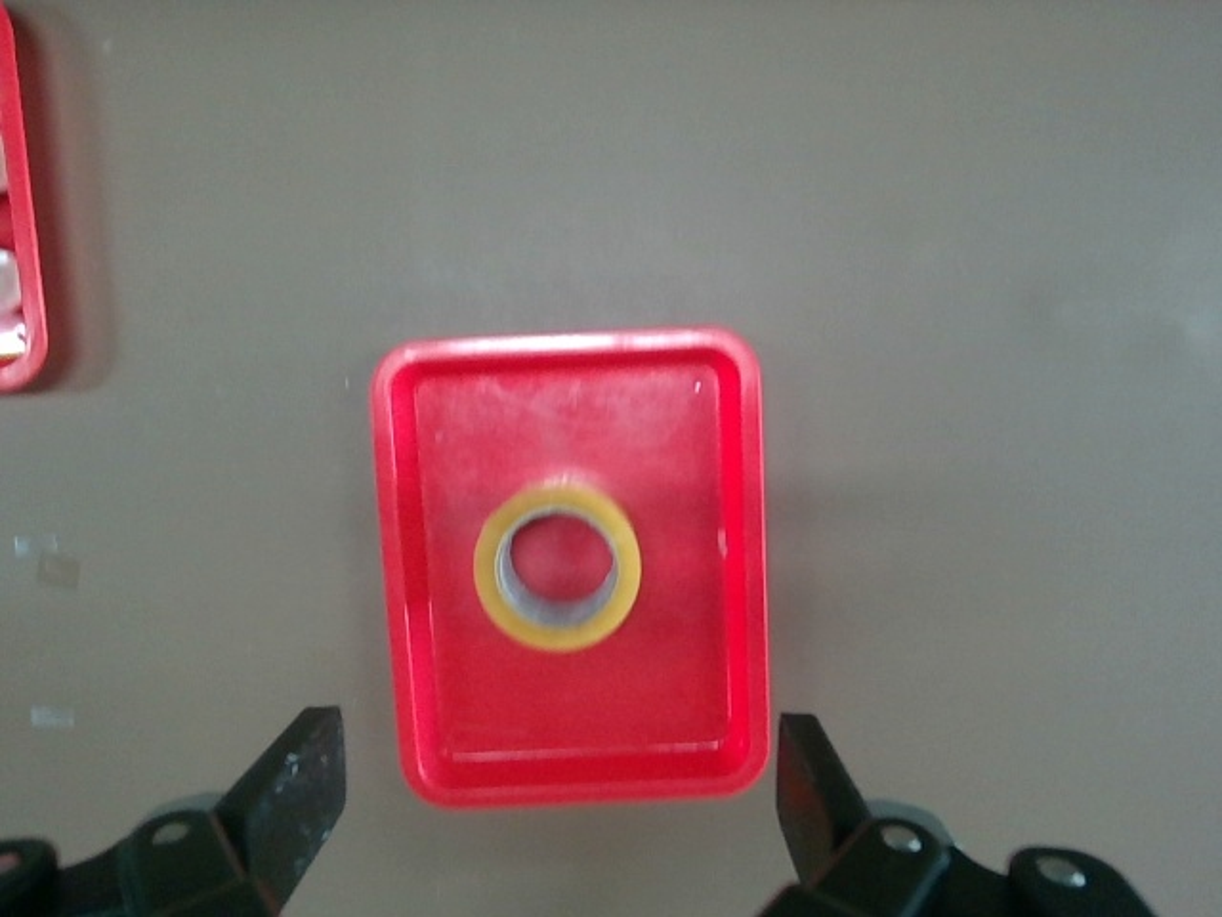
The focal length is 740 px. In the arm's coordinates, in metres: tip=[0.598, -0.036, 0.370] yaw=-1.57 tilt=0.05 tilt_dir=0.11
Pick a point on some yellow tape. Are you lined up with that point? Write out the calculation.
Yellow tape: pixel (566, 497)
Going straight down, the gripper lands at: (598, 519)
Gap right in the image ≈ -0.021 m
Gap up in the image ≈ 0.014 m
Image right, in the arm's axes = (cos(yaw), sin(yaw)) = (cos(-1.57), sin(-1.57)) = (0.001, -1.000)
Image up, in the arm's axes = (-sin(yaw), cos(yaw)) = (1.000, 0.001)
Move = gap right × image right + gap up × image up = -0.021 × (0.001, -1.000) + 0.014 × (1.000, 0.001) = (0.014, 0.021) m
Target = tip + move = (0.598, -0.036) + (0.014, 0.021) = (0.612, -0.015) m
Distance to move = √(0.014² + 0.021²) = 0.025 m
Lined up (within 0.02 m)? 0.025 ≥ 0.02, so no
